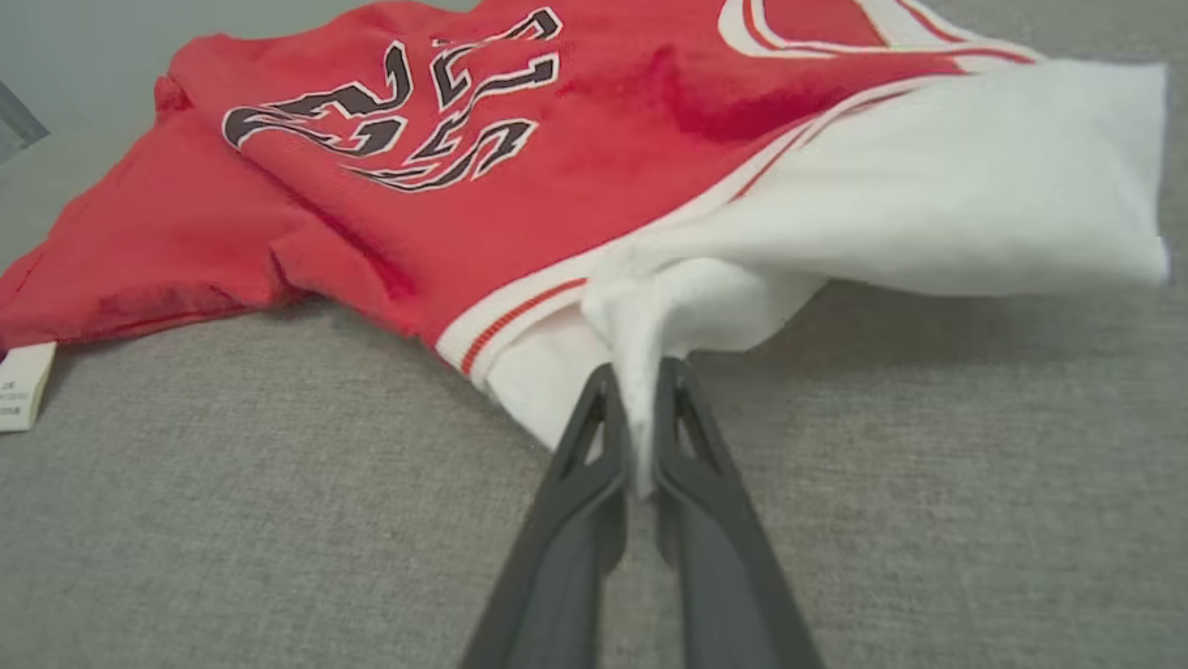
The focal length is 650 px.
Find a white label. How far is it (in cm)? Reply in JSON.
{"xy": [11, 397], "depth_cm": 21.6}
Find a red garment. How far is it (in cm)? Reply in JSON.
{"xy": [393, 158], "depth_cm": 23.7}
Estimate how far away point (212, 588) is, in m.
0.149
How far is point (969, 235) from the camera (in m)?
0.109
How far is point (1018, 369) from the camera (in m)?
0.127
